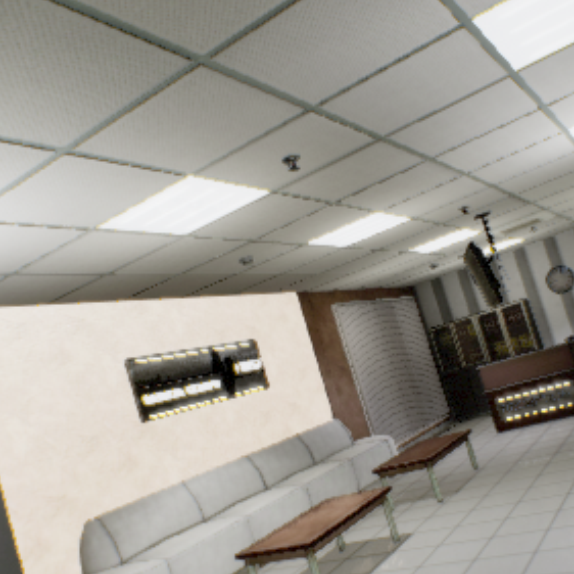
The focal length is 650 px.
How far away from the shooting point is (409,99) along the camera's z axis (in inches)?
168

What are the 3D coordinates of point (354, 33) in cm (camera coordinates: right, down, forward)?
(35, -123, 328)

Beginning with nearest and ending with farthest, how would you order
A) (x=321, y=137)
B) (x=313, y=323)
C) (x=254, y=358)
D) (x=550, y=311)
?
(x=321, y=137), (x=254, y=358), (x=313, y=323), (x=550, y=311)

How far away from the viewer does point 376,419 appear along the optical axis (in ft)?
37.7

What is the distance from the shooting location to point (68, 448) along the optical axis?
21.5 ft

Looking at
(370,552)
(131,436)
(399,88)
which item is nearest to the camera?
(399,88)

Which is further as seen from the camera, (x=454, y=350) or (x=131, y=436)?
(x=454, y=350)

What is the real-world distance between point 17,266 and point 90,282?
1.20m

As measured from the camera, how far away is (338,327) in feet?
38.5

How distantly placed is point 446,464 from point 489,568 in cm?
496

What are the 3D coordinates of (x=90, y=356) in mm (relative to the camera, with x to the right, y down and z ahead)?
(-2066, 771, 7167)

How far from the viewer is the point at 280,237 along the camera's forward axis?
273 inches

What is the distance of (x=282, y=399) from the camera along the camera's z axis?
968cm

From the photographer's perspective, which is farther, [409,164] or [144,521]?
[144,521]

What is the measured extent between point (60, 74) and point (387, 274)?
948 cm

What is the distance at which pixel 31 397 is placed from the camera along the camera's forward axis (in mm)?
6438

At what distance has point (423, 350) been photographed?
563 inches

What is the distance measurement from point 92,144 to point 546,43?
9.00 ft

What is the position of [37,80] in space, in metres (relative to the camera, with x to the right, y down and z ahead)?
(-1.05, -0.87, 2.97)

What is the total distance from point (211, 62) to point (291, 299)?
25.2ft

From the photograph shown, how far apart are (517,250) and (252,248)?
8.80 meters

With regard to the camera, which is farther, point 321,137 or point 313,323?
point 313,323

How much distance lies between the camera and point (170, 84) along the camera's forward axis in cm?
331
